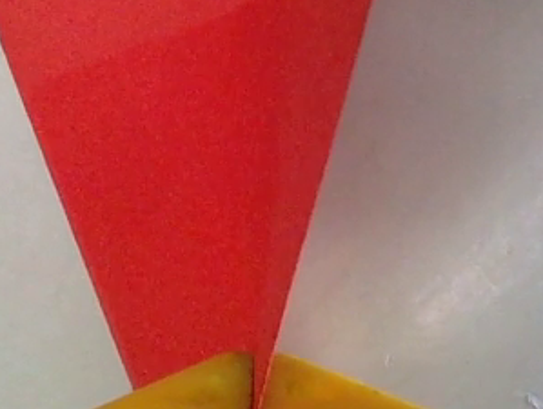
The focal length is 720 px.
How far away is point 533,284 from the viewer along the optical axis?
115 mm

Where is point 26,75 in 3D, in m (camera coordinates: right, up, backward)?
(-0.037, 0.019, -0.104)

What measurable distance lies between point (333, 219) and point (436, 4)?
0.119 feet

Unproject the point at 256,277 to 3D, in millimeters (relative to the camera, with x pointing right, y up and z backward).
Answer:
(-2, -11, -111)

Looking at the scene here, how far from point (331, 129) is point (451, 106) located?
1.9 cm

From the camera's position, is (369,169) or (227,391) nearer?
(227,391)

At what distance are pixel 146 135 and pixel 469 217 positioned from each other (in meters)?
0.05

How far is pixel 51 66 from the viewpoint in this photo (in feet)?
0.34

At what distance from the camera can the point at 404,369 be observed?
0.12 metres

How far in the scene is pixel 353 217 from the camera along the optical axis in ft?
0.37

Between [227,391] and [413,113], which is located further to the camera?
[413,113]

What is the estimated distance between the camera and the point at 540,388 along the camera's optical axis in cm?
11.8

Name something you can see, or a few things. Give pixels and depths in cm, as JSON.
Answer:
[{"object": "paper plane", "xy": [186, 17], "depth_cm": 10.3}]

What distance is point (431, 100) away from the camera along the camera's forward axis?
0.11 meters

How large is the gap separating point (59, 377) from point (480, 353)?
6.6 cm

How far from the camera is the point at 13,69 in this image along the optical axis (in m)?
0.10

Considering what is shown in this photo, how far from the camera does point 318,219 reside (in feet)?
0.37
